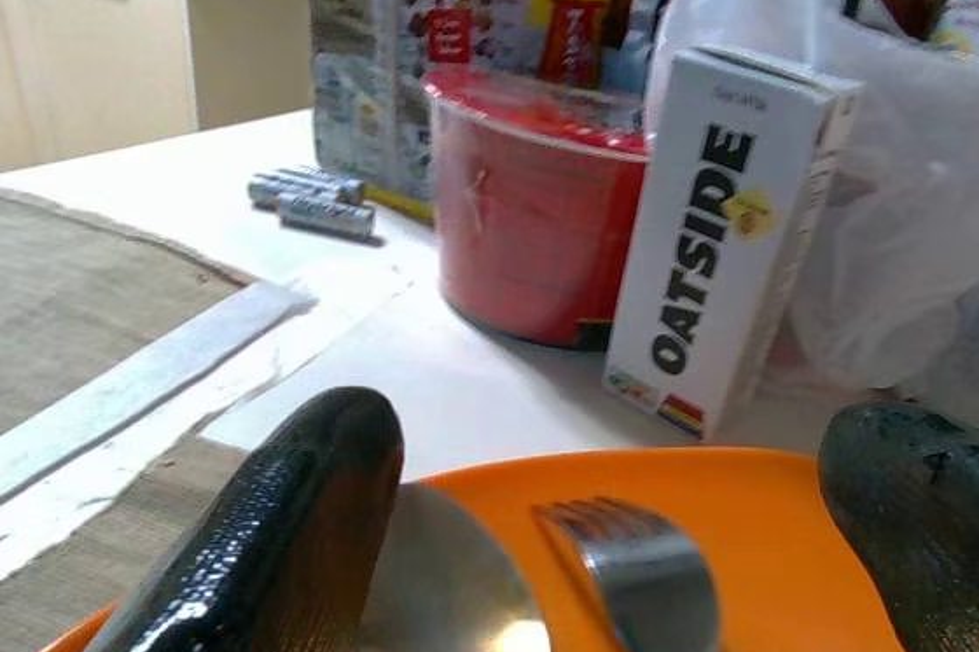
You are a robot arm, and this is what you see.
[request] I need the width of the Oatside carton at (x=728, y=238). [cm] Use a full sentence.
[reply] The true width of the Oatside carton at (x=728, y=238) is 5 centimetres.
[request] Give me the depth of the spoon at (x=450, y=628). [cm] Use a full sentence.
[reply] From the lens, the spoon at (x=450, y=628) is about 14 centimetres away.
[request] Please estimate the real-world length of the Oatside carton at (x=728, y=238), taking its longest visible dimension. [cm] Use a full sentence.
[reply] The object referred to as the Oatside carton at (x=728, y=238) is roughly 11 centimetres long.
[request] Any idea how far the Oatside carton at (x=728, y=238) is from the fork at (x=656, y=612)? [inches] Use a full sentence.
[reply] The distance separating the Oatside carton at (x=728, y=238) and the fork at (x=656, y=612) is roughly 4 inches.
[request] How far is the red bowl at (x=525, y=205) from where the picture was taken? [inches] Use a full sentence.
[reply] In camera coordinates, the red bowl at (x=525, y=205) has a depth of 10 inches.
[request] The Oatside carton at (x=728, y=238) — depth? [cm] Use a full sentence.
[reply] The Oatside carton at (x=728, y=238) lies at roughly 20 centimetres from the camera.
